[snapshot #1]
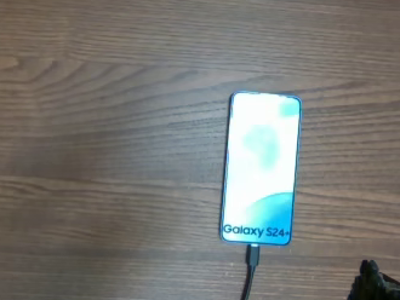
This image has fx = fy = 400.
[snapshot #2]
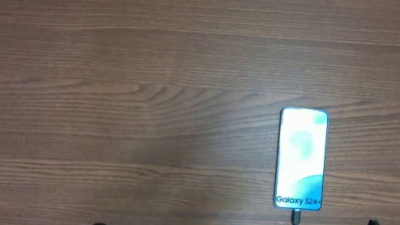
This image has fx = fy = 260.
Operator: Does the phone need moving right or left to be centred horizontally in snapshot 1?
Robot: Left
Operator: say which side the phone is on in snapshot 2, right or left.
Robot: Right
